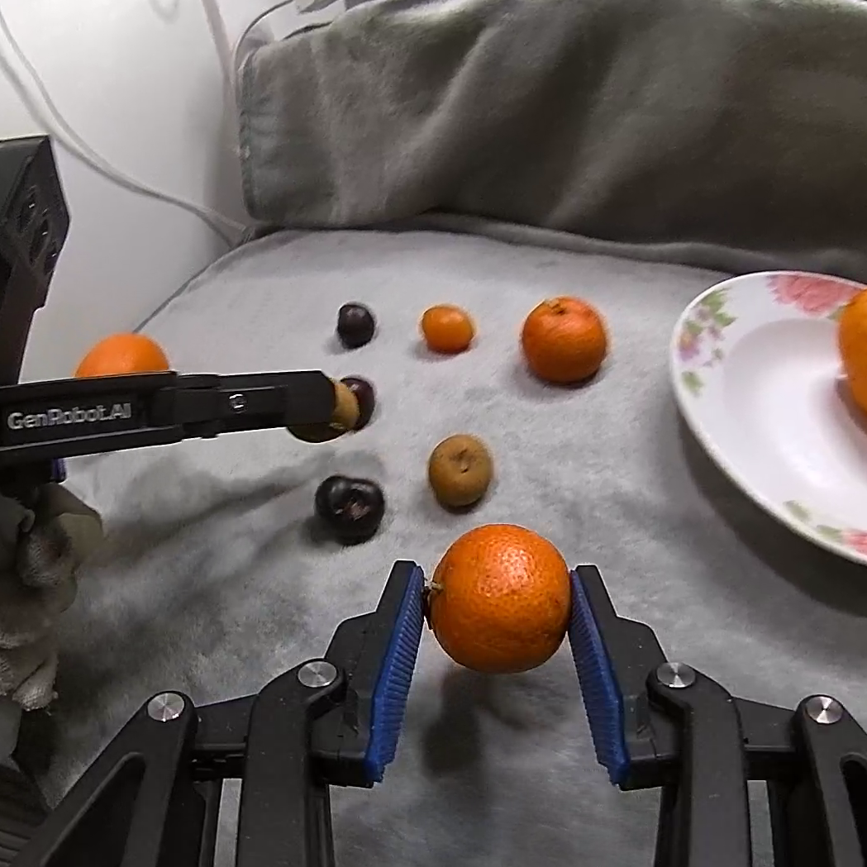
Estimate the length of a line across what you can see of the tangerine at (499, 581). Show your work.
True span ≈ 3.6 cm
Endpoints: (499, 524), (499, 674)
Span in pixels = 674 - 524 = 150 px
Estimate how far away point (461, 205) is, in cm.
36.7
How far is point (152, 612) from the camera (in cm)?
17.5
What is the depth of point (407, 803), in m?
0.120
